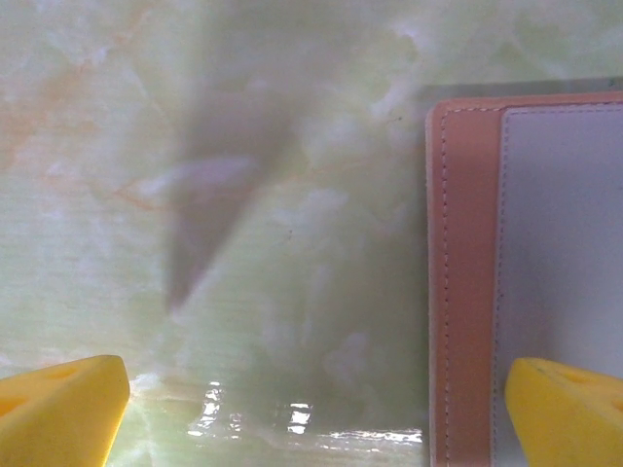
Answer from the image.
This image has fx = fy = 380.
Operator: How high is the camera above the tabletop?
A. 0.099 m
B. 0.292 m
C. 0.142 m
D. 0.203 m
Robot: A
